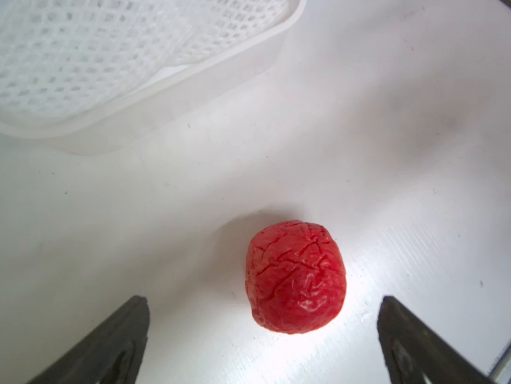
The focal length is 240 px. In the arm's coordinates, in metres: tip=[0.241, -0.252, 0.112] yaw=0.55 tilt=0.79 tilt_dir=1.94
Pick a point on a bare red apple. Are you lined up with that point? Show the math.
Bare red apple: pixel (295, 276)
Going straight down, the gripper lands at: (246, 286)
Offset right in the image ≈ 0.027 m
Offset up in the image ≈ 0.007 m
Image right, in the arm's axes = (cos(yaw), sin(yaw)) = (cos(0.55), sin(0.55)) = (0.853, 0.523)
Image up, in the arm's axes = (-sin(yaw), cos(yaw)) = (-0.523, 0.853)
Move = offset right * image right + offset up * image up = 0.027 * (0.853, 0.523) + 0.007 * (-0.523, 0.853) = (0.019, 0.020) m
Goal = tip + move = (0.241, -0.252) + (0.019, 0.020) = (0.260, -0.232) m
Distance to move = sqrt(0.019^2 + 0.020^2) = 0.028 m
Lined up (within 0.02 m)? 0.028 >= 0.02, so no
